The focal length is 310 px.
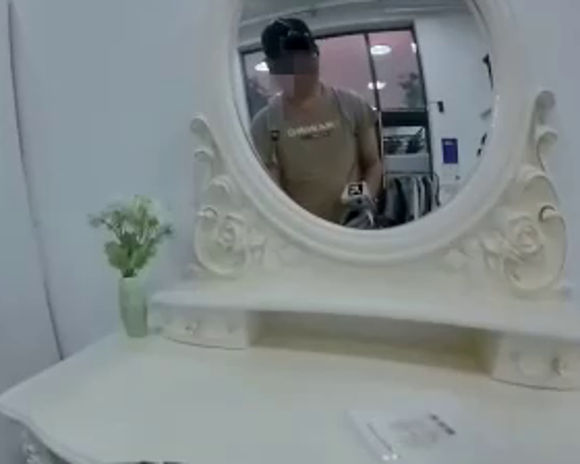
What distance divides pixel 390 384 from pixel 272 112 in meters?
0.508

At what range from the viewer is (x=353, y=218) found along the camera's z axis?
0.603 meters

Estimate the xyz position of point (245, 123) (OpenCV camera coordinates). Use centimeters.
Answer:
(-7.7, -21.4, 62.9)

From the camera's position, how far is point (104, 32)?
0.687 m

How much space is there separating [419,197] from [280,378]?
38.8 cm

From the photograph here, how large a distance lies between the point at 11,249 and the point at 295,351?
930 mm

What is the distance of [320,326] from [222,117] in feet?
1.415

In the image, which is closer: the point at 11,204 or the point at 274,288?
the point at 274,288

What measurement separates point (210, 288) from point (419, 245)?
0.373 meters

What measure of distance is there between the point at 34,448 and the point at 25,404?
0.089 meters

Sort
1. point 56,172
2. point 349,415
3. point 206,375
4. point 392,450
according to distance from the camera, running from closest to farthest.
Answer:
point 392,450, point 349,415, point 206,375, point 56,172

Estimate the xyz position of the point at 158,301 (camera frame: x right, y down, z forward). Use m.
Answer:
(-0.237, 0.124, 0.535)

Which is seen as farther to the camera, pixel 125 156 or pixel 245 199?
pixel 125 156

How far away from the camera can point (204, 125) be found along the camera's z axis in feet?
2.005

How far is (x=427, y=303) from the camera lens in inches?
19.24

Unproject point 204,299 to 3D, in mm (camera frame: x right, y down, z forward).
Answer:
(-142, 113, 518)

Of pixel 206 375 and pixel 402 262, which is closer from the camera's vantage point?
pixel 206 375

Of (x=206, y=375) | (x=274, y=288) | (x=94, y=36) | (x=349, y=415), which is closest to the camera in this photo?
(x=349, y=415)

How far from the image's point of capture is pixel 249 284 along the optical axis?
592 mm

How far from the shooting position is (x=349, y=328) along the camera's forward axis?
0.573 metres

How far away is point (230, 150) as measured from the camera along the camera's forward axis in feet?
1.984

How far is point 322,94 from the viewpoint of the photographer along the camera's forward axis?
2.034 ft

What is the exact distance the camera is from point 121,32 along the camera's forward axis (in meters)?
0.675
